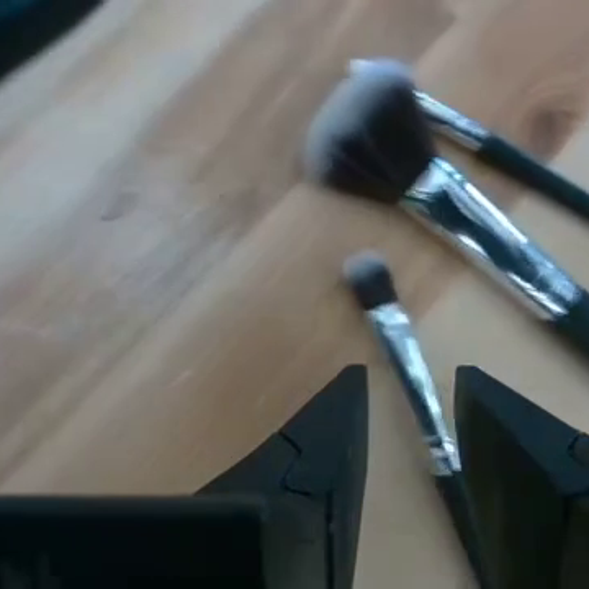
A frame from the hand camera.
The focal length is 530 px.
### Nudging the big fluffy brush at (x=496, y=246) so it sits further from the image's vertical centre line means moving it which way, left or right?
right

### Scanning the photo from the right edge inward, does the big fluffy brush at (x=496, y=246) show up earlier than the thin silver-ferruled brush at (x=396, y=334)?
yes

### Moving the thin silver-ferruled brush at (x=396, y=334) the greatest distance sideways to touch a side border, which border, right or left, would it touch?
left

